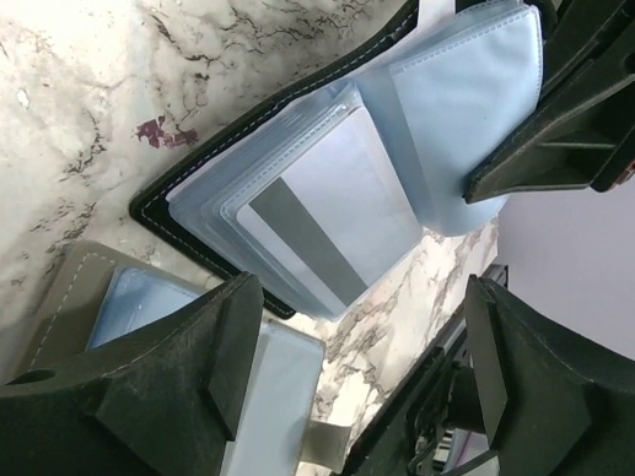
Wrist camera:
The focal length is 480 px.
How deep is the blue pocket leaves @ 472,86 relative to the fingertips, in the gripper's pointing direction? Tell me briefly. Something like 6 cm.
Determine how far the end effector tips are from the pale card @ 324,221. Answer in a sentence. I'd put it at 3 cm.
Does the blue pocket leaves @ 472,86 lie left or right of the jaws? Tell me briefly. From what I can see, right.
